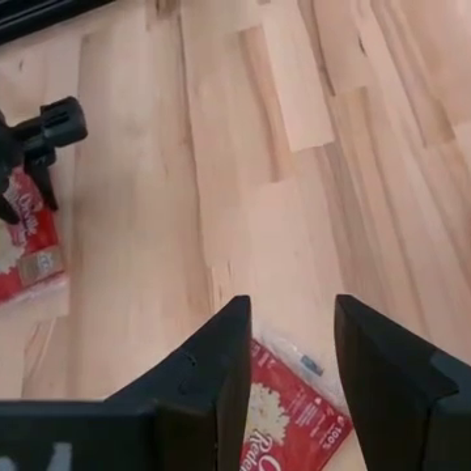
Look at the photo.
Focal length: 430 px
Q: As pictured, are the gripper fingers to the left or the right of the popcorn bag @ <15, 253>?
A: right
Q: Quick check: if the gripper pushes 15 centimetres straight ahead, do the fingertips stop short of the popcorn bag @ <15, 253>? Return a boolean.
A: True
